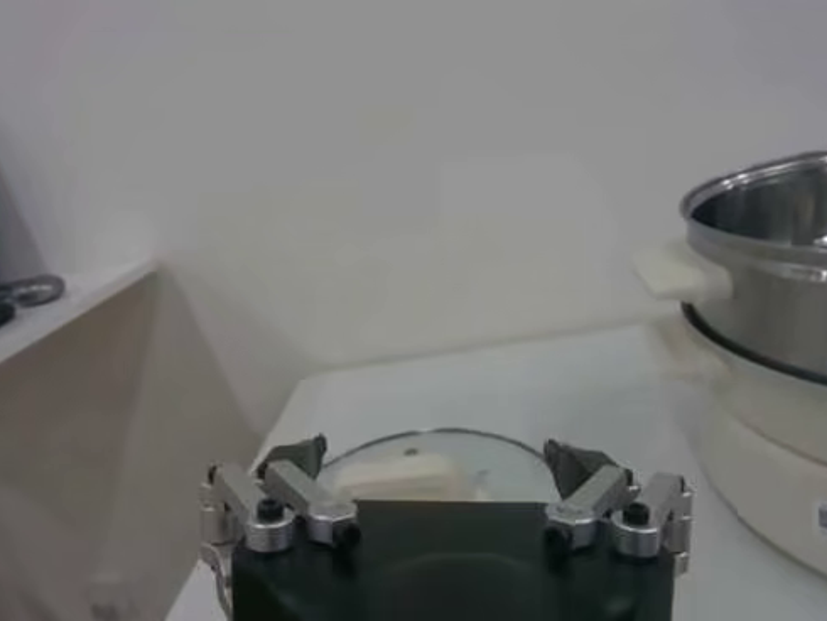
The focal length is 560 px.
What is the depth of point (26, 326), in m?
0.577
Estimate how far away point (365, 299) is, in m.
0.762
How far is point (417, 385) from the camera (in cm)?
69.5
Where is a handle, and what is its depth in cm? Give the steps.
Position in the image: (681, 277)
Edges: (635, 271), (726, 271)
Size in pixels = 726 − 635 = 91 px
True size ≈ 5.6 cm
Depth = focal length × true size ÷ size in pixels = 560 × 5.6 ÷ 91 = 34.5 cm
